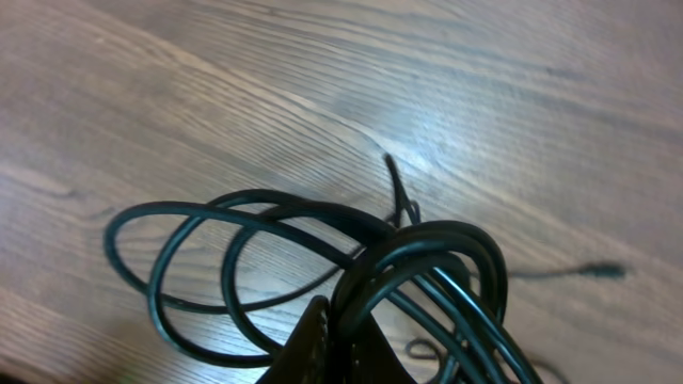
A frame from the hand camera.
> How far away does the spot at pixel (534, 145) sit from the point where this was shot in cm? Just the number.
31.3
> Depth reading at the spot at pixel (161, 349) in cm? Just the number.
33.9
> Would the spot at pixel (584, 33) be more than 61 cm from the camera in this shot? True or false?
false
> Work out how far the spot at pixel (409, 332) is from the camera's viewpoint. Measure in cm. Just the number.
33.3
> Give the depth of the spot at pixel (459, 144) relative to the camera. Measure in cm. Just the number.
31.4
